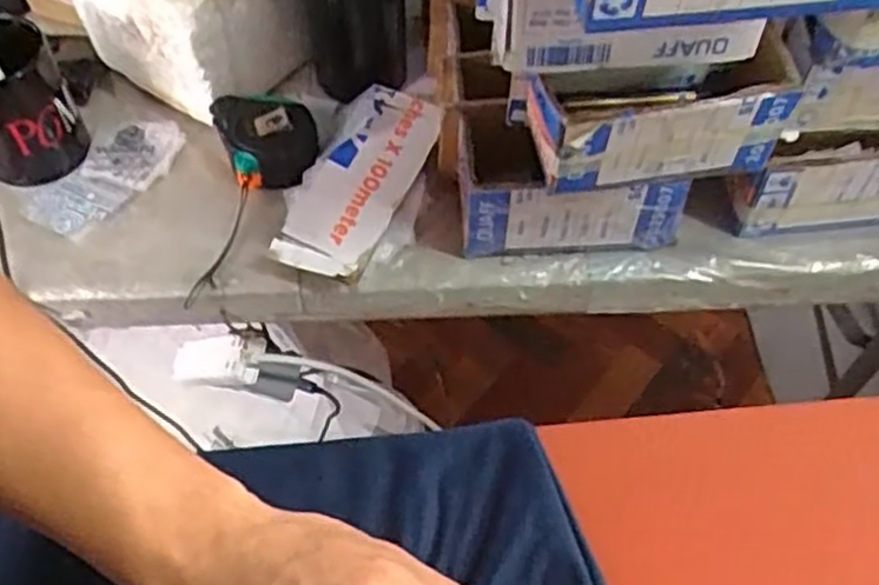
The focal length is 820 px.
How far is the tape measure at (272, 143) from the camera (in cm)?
64.3
